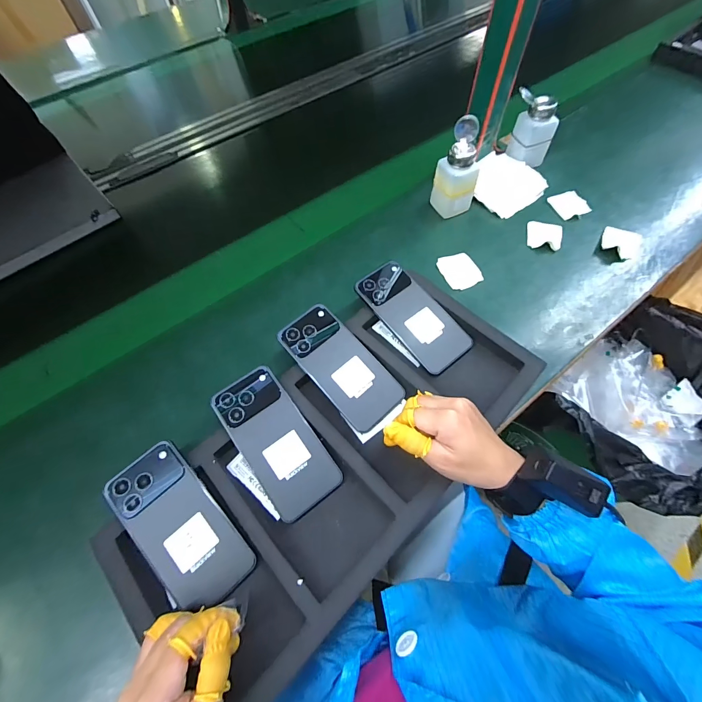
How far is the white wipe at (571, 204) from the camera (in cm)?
56.2
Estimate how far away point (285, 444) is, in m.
0.36
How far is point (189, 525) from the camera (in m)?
0.33
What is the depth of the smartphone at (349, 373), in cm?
40.9
